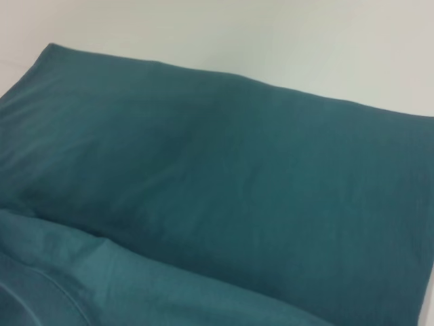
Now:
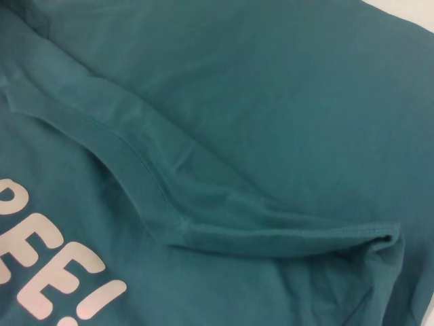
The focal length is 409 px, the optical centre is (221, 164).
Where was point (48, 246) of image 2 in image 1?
out of view
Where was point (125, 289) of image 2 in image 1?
out of view
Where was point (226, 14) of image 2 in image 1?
[181, 126]
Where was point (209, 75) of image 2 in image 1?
[171, 185]
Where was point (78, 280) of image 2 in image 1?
out of view
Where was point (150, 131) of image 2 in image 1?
[119, 251]
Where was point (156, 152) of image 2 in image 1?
[126, 272]
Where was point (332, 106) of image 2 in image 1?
[287, 194]
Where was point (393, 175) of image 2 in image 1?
[354, 253]
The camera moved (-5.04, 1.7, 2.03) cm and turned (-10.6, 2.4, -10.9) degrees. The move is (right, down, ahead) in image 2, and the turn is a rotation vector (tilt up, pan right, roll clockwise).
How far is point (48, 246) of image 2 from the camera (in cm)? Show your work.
Match in image 1: out of view, so can't triangulate
Depth ≈ 29.9 cm
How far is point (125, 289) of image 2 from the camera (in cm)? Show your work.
Match in image 1: out of view, so can't triangulate
Depth ≈ 28.1 cm
